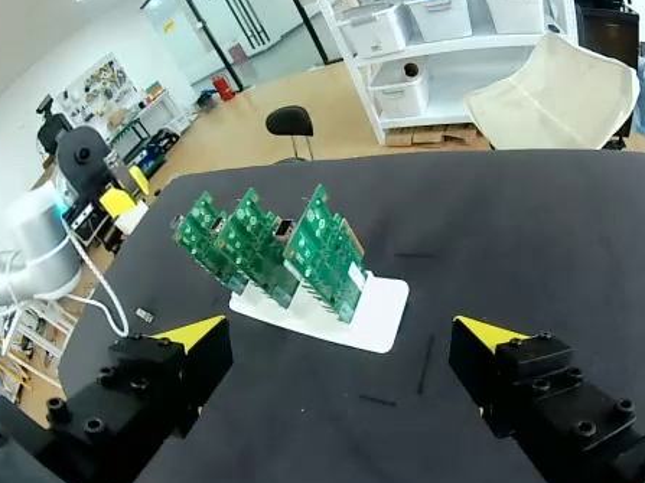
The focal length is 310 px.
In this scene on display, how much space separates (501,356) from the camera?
0.229ft

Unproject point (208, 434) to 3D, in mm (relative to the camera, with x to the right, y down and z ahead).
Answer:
(-138, 229, 288)

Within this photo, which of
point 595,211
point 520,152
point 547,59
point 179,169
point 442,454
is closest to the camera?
point 442,454

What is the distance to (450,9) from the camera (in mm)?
916

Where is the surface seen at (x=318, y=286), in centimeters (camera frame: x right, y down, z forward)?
(-0.4, 3.4, 22.8)

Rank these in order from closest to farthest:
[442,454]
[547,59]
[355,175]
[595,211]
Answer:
[442,454]
[595,211]
[355,175]
[547,59]

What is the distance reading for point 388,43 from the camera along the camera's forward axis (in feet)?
3.80

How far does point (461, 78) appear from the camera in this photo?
1480mm

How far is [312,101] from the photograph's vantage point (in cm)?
261.2

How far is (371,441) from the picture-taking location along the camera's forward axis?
0.727 feet

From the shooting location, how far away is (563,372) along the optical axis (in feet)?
0.19

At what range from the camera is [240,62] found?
3641 mm

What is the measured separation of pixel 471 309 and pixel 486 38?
4.191 ft

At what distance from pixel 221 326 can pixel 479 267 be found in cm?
26.0

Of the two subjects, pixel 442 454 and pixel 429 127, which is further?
pixel 429 127

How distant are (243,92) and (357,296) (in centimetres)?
443.2

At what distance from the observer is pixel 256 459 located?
0.25 metres

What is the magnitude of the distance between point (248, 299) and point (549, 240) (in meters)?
0.36

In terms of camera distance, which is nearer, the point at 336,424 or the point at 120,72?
the point at 336,424

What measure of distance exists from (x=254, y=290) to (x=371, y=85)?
1.44 metres

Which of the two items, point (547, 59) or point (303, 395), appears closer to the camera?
point (303, 395)

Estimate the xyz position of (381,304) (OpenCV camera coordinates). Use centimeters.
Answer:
(5.9, 6.5, 30.0)

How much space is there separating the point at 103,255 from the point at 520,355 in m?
3.22
